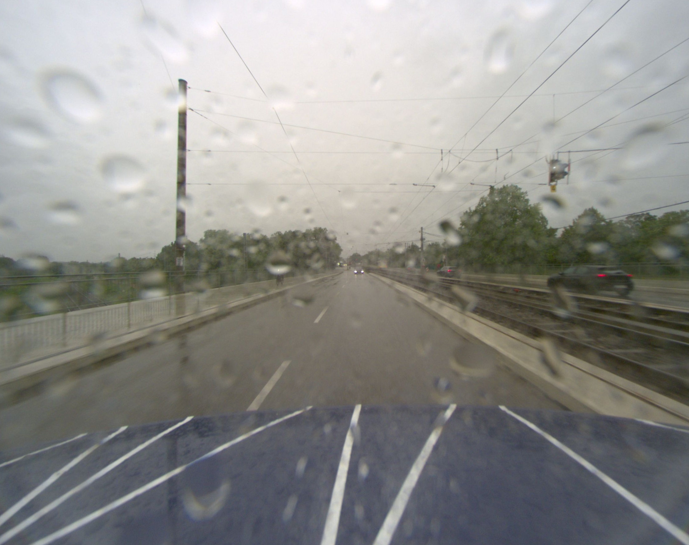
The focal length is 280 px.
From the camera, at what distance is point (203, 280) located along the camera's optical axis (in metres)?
17.0

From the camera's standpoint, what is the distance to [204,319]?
8.50 meters

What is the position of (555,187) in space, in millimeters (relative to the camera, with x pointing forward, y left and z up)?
(13696, -10853, 4328)

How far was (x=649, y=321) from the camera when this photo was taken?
722 cm

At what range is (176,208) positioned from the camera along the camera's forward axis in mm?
15112

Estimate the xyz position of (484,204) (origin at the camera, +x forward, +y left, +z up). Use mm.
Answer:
(45623, -23654, 11333)

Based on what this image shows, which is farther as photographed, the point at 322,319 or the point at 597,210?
the point at 597,210

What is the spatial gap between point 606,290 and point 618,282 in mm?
763

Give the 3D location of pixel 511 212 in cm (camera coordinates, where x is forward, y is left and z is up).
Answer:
(4217, -2619, 929)

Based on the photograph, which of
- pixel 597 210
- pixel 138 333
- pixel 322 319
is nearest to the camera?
pixel 138 333

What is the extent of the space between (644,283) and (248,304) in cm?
1631

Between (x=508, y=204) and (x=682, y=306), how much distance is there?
3997 cm

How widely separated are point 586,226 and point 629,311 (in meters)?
52.1

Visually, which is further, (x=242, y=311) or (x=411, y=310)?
(x=242, y=311)

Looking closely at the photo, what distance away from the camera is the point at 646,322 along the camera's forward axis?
7.16 meters

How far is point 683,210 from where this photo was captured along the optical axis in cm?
6209

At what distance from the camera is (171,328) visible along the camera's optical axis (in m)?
7.46

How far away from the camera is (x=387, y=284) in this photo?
21.0 meters

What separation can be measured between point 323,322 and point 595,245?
57.4 metres

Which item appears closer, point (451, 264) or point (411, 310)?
point (411, 310)

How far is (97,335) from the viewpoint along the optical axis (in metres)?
6.78

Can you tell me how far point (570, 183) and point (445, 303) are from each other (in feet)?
32.4

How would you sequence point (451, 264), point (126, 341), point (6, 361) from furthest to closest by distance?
1. point (451, 264)
2. point (126, 341)
3. point (6, 361)
